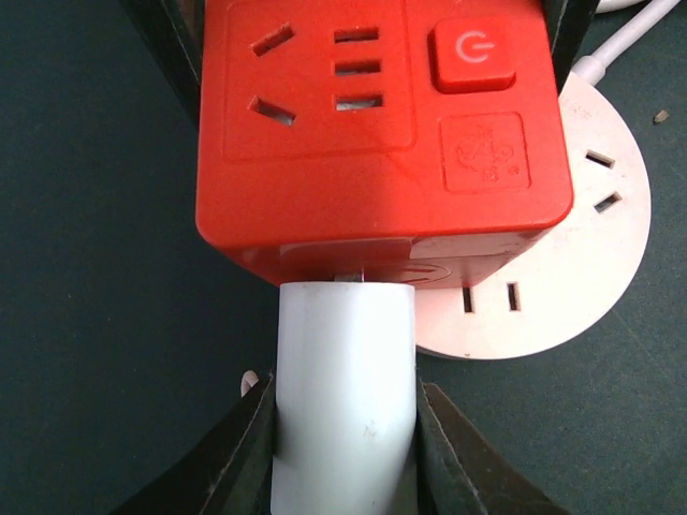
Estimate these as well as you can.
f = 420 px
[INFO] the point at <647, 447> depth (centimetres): 13.7
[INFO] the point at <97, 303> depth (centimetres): 18.0
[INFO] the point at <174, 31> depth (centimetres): 6.9
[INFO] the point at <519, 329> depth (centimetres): 12.2
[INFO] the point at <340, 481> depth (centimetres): 7.4
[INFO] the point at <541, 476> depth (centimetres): 14.1
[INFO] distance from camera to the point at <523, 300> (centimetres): 12.3
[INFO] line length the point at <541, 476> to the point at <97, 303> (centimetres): 18.6
